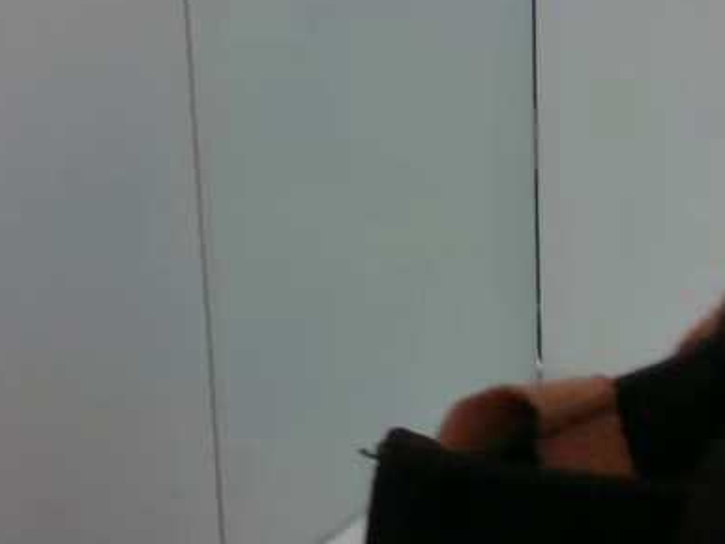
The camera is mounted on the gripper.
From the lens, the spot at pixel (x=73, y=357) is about 47 centimeters away.
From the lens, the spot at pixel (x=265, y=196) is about 58 centimeters away.
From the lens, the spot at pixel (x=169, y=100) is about 51 centimeters away.
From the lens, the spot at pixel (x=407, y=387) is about 73 centimeters away.
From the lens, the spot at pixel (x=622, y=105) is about 86 centimeters away.
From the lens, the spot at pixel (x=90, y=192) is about 47 centimeters away.
